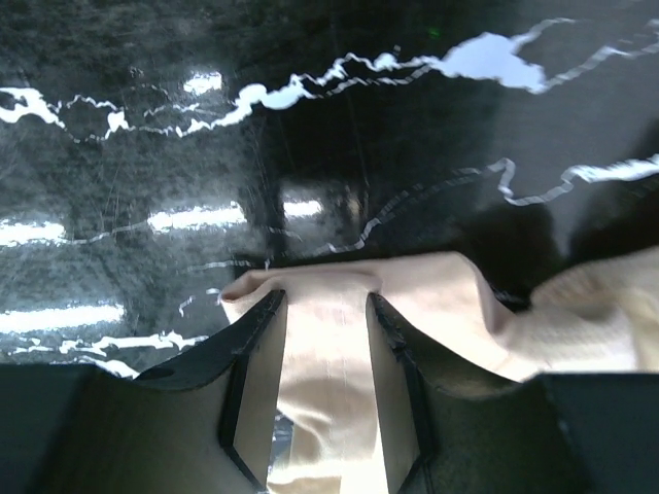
The pinched tan cloth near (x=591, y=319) lies roughly 8.7 centimetres from the fingertips.
